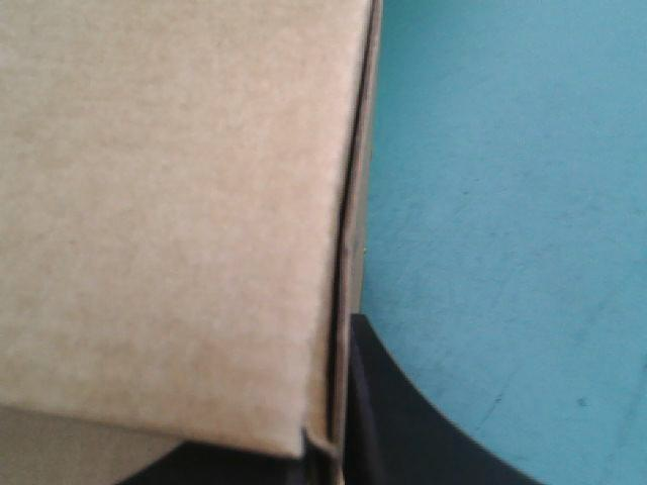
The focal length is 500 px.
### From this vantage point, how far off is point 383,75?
311 mm

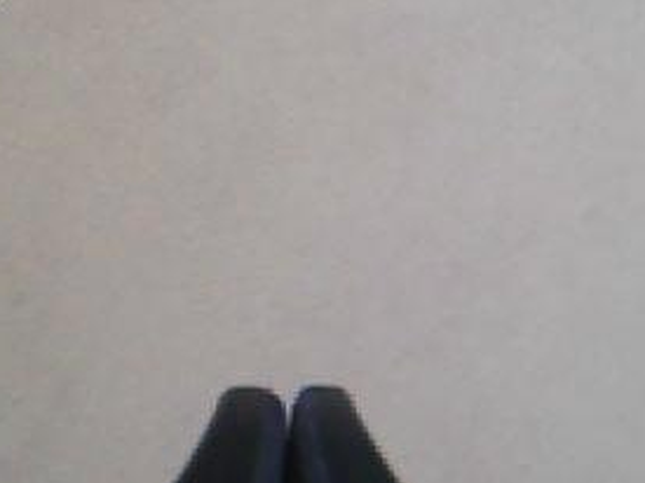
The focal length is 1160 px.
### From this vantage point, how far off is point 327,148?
350 mm

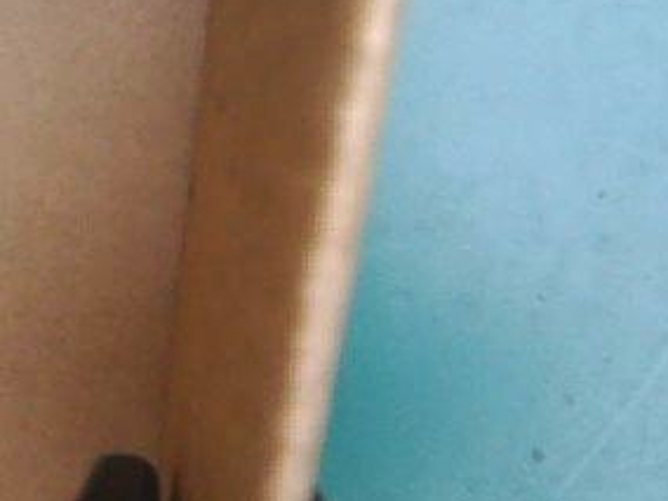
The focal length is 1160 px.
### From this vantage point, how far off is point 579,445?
181 mm

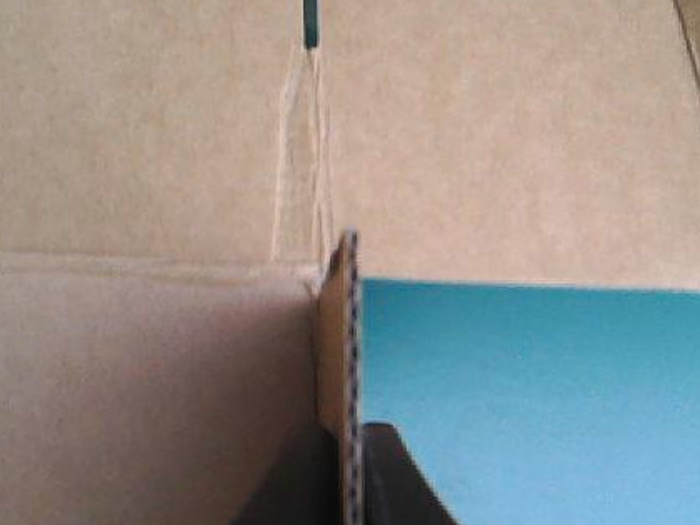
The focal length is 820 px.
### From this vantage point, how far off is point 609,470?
327 mm

